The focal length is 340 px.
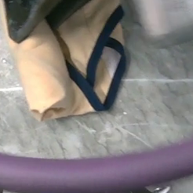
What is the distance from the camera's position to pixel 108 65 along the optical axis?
10.60 inches

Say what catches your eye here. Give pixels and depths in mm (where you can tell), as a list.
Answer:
- underwear (73, 67): 264 mm
- purple cable (41, 168)

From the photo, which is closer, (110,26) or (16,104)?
(110,26)

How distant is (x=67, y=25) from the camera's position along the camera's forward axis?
0.852ft

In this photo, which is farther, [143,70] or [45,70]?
[143,70]

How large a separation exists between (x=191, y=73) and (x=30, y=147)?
14.1 centimetres

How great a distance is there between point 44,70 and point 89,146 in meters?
0.073

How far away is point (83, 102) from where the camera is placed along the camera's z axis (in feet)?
0.882

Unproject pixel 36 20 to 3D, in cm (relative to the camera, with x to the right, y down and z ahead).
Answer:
(-3.9, -4.9, 22.1)

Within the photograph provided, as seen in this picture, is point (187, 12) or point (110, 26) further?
point (110, 26)

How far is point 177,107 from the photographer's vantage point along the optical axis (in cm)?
26.5

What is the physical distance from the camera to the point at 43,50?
9.81 inches

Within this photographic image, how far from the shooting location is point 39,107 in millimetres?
241

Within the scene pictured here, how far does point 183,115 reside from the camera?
0.866ft

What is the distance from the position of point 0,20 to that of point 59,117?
95 mm

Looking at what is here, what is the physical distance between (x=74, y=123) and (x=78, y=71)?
4.3 cm

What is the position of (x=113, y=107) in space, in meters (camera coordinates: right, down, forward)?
(0.013, 0.009, 0.272)

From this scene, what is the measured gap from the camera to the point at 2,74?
285 millimetres
